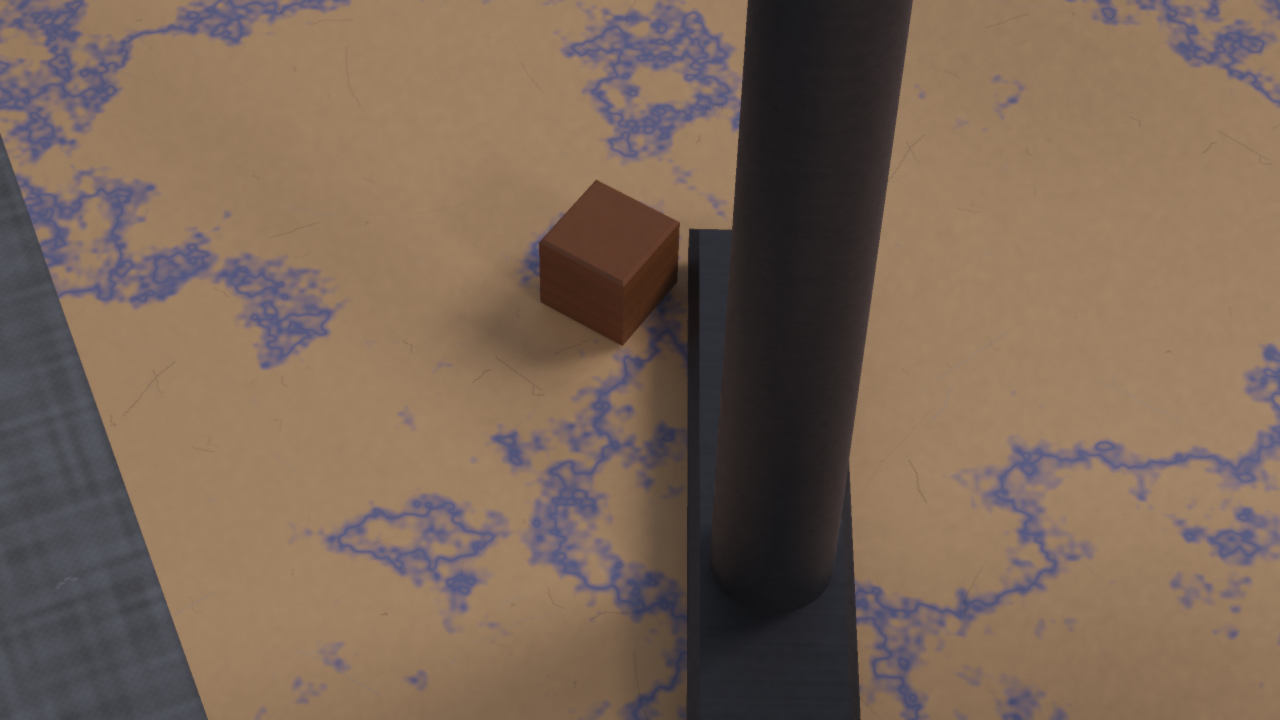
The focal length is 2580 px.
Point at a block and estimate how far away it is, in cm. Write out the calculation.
Pixel: (609, 262)
Endpoints: (576, 321), (640, 202)
Span in pixels = √((640 − 576)² + (321 − 202)²) = 135 px
Physical span ≈ 2.7 cm
Depth = focal length × physical span ÷ span in pixels = 2580 × 2.7 ÷ 135 = 51.6 cm
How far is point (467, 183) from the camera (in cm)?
53.5
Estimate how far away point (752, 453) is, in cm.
42.2
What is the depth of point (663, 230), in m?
0.502
